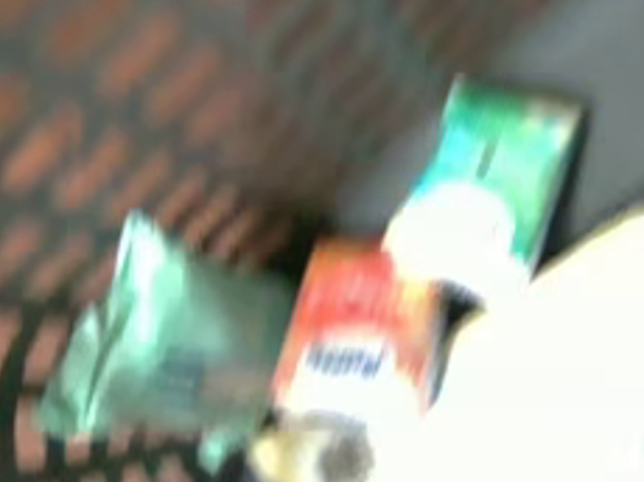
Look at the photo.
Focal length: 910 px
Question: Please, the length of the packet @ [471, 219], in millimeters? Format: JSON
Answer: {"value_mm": 80}

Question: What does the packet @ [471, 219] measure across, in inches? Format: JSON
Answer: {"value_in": 2.0}

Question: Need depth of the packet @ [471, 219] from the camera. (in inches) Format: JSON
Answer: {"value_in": 13.7}

